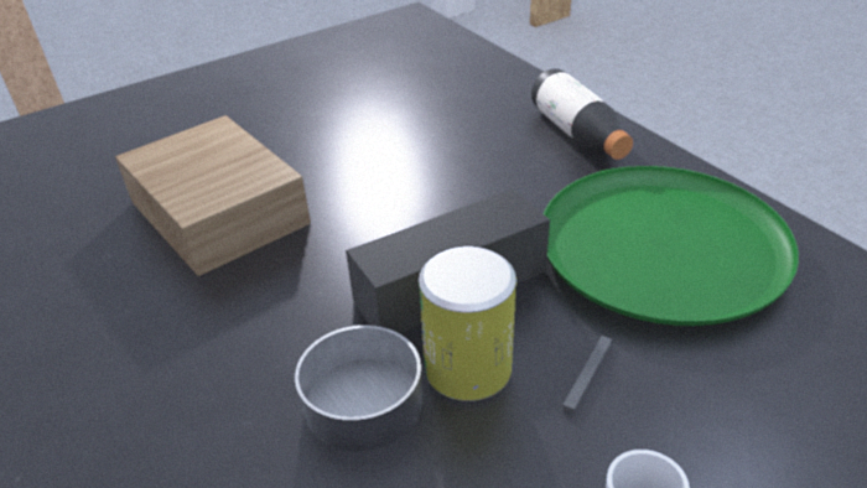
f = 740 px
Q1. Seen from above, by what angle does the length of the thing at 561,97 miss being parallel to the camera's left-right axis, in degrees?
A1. 66

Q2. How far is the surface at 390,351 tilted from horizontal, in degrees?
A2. 89

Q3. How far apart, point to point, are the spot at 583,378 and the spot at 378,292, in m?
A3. 0.188

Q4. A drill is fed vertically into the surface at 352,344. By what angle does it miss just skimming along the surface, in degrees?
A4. 1

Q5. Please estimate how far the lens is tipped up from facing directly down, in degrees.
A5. 52

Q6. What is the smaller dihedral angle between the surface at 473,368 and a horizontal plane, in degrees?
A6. 90

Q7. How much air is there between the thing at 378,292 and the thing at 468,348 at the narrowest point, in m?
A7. 0.034

